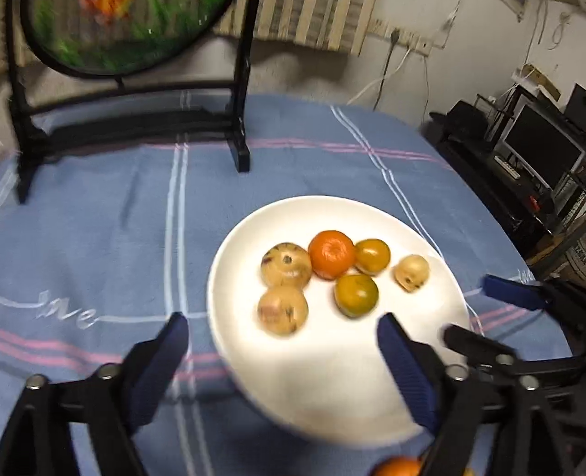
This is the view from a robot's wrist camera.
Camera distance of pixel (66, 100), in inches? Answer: 10.0 inches
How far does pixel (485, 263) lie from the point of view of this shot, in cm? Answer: 33.7 centimetres
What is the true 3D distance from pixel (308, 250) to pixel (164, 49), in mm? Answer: 310 millimetres
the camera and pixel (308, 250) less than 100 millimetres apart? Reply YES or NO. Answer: NO
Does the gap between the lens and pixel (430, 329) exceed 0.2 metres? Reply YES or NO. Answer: YES
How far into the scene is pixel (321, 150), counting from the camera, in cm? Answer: 43.1 centimetres
